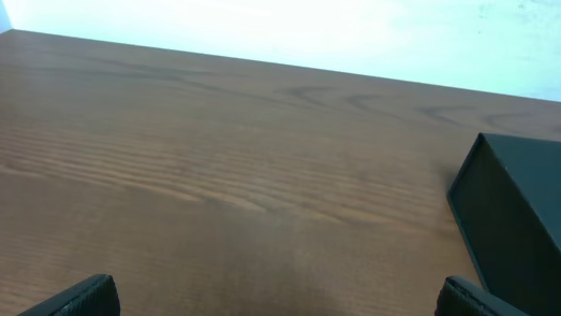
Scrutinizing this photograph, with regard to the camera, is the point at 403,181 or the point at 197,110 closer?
the point at 403,181

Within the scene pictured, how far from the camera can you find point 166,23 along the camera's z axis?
609mm

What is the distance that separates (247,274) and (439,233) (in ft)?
0.608

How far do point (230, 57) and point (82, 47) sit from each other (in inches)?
9.80

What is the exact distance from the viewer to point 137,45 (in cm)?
63.9

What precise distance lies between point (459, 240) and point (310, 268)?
149 mm

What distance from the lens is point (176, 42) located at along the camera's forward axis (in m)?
0.626

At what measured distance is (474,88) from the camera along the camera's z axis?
620 millimetres

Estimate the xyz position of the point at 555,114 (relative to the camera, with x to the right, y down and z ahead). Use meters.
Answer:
(0.437, -0.069, 0.559)

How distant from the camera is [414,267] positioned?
29.2 centimetres

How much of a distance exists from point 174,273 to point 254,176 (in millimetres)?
135

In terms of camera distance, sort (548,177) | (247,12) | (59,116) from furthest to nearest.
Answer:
(247,12) > (59,116) > (548,177)

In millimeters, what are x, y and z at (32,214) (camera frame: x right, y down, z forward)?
(-215, 49, 294)

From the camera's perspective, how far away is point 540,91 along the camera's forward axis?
0.610m

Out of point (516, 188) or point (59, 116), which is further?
point (59, 116)

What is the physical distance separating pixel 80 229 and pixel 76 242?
1.4 centimetres

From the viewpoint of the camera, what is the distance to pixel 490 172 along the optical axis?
0.295 meters

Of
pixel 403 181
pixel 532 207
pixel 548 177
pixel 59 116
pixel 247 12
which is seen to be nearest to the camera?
pixel 532 207

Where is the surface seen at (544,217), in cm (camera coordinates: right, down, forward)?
(17.8, 4.0, 23.4)

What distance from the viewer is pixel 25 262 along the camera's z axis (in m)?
0.257

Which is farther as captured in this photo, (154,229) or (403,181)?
(403,181)

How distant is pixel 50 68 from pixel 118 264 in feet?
1.309

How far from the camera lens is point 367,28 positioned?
584mm
